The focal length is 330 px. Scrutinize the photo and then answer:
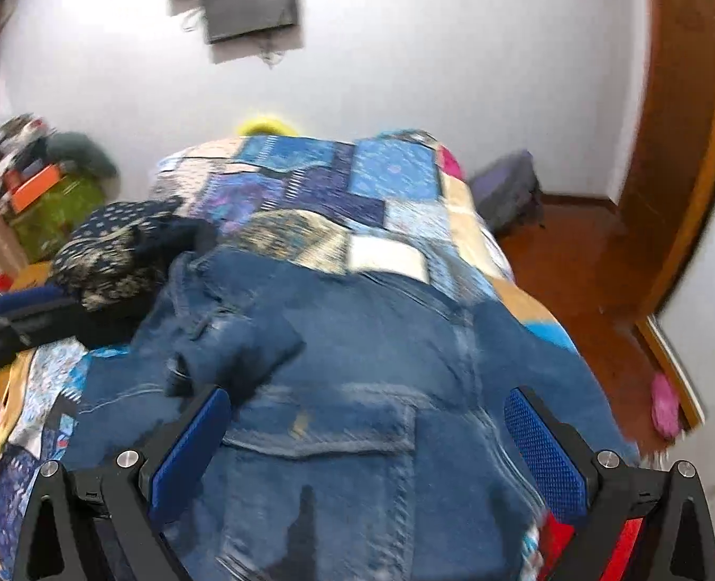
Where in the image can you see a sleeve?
(238, 345)

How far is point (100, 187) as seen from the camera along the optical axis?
1344mm

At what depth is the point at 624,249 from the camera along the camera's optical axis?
4.413ft

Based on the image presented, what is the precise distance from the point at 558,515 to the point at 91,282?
51.5 cm

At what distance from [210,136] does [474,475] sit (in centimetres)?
162.5

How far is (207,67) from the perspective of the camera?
1086 millimetres

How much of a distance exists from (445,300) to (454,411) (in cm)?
12.6

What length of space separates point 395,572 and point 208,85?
1.638 metres

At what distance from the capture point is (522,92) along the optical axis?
1245 millimetres

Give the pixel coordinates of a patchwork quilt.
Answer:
(322, 187)

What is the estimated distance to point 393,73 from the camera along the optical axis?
3.949ft

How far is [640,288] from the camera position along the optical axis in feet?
3.654

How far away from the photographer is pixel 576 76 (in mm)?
1144

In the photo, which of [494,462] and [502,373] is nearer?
[494,462]

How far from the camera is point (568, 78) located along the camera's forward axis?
1.158 meters

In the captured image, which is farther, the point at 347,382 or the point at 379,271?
the point at 379,271

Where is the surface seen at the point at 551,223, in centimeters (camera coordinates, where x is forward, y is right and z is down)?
(152.3, 105.4, -37.5)

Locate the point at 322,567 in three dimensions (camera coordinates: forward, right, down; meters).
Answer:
(0.125, -0.020, 0.145)

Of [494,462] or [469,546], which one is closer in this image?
[469,546]

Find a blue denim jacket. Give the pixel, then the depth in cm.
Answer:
(375, 372), 24.8 cm
